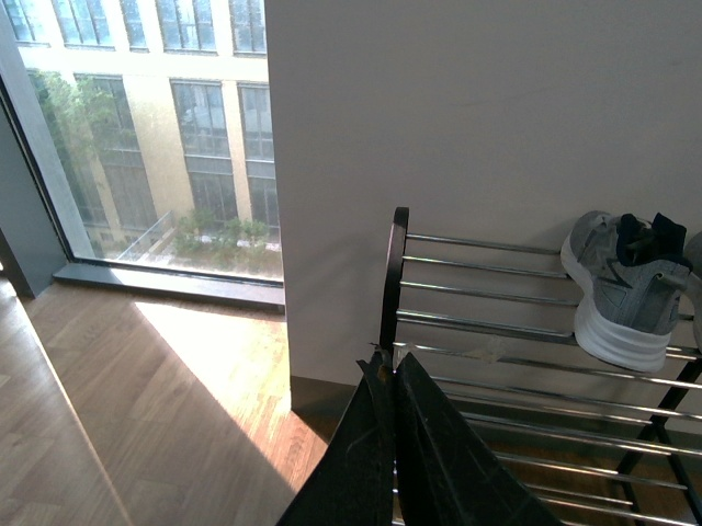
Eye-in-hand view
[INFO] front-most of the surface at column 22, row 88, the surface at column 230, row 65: The surface at column 230, row 65
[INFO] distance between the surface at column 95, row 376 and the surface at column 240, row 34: 835mm
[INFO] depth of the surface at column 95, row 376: 1030mm
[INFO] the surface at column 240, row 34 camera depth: 865mm
